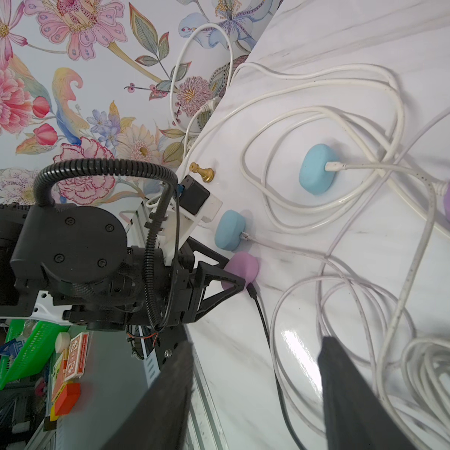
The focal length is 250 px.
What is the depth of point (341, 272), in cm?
27.3
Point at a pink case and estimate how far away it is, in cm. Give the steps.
Position in the image: (242, 264)
Opposite edges: (231, 257), (256, 275)
Size in pixels = √((256 − 231)² + (275 − 257)²) = 31 px
Actual size ≈ 4.2 cm
Depth = focal length × actual size / size in pixels = 250 × 4.2 / 31 = 33.9 cm
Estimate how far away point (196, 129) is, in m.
0.669
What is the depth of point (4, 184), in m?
0.538
